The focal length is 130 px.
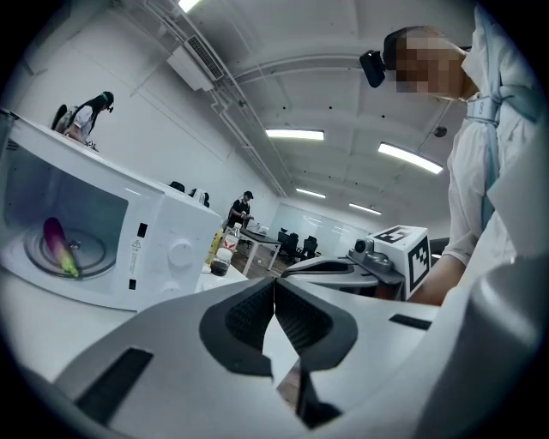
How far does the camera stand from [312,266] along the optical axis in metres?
0.169

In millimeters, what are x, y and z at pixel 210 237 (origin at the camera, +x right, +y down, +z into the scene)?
(-106, 31, 201)

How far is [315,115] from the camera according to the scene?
2338 millimetres

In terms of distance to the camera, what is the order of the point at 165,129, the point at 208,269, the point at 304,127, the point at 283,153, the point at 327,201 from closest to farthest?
the point at 208,269 → the point at 165,129 → the point at 304,127 → the point at 283,153 → the point at 327,201

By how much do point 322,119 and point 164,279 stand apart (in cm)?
341.3

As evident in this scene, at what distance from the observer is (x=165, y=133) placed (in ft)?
5.578

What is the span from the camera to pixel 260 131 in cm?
307.8

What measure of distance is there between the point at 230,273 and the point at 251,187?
417.2 cm

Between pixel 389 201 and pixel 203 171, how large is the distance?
610.2 cm

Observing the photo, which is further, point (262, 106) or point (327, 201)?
point (327, 201)

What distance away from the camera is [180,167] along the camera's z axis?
2.244 m

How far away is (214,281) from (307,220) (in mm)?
5331

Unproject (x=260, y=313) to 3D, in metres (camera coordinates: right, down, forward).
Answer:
(-0.011, 0.071, 0.084)

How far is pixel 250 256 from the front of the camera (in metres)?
2.067

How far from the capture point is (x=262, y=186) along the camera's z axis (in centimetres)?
494.2

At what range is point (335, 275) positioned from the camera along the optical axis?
0.419 feet

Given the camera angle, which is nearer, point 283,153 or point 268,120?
point 268,120

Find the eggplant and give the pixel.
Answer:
(53, 243)
